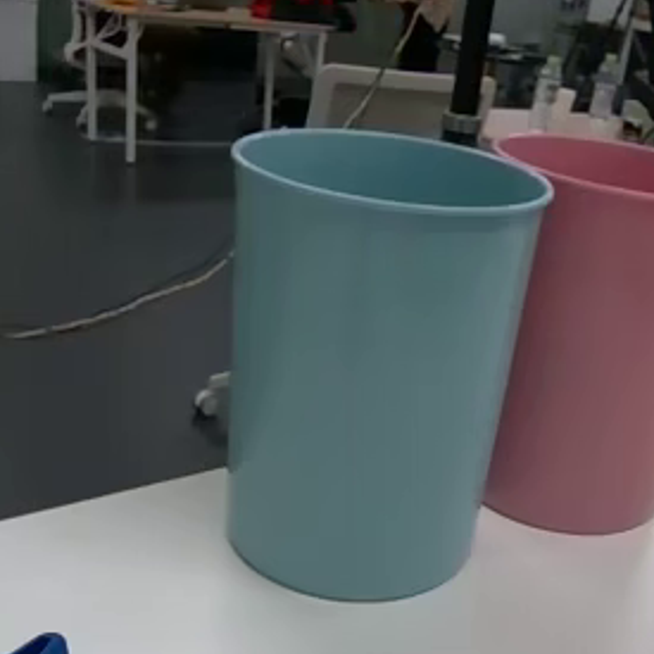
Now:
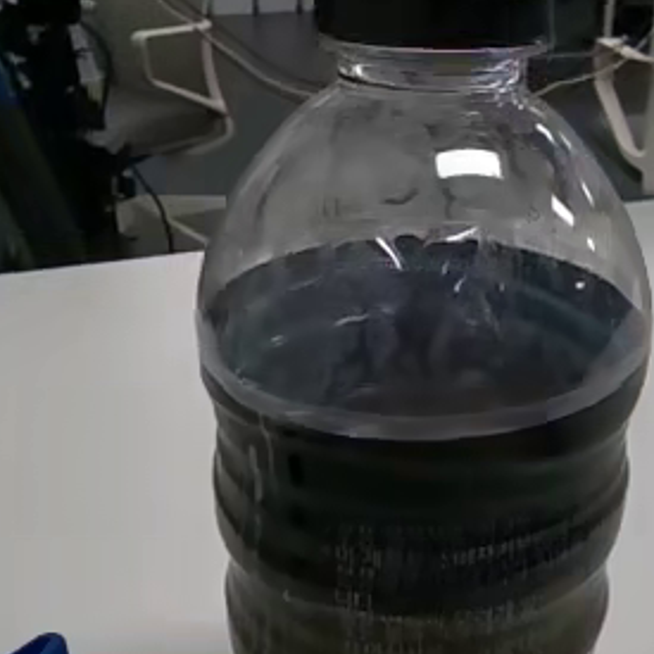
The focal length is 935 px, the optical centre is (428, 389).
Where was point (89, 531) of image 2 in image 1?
out of view
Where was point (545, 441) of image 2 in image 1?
out of view
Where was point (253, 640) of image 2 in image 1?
out of view
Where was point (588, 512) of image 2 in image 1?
out of view
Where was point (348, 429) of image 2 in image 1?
out of view
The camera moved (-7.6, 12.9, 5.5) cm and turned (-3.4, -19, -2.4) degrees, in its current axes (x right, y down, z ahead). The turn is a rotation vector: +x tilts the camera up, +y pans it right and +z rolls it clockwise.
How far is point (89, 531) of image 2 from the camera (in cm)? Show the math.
Match in image 1: out of view, so can't triangulate
Depth ≈ 28.5 cm
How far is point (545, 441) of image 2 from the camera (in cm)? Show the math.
Match in image 1: out of view, so can't triangulate
Depth ≈ 12.3 cm
